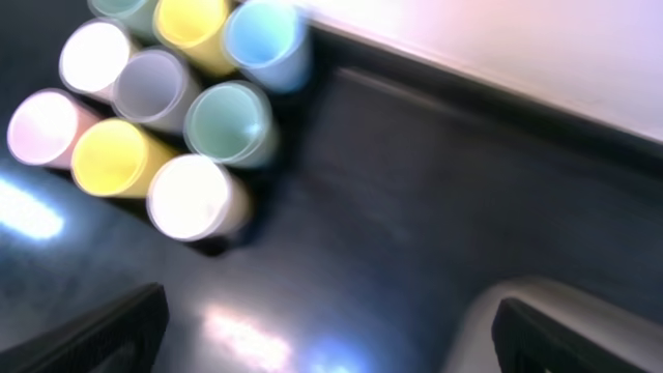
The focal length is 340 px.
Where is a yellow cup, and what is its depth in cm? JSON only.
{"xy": [118, 160], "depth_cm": 34.4}
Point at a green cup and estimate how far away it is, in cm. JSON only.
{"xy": [231, 134], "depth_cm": 35.4}
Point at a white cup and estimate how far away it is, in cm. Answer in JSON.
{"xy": [199, 203], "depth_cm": 31.4}
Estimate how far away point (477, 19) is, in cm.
29.7
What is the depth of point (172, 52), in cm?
34.9
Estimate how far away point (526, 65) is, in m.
0.305
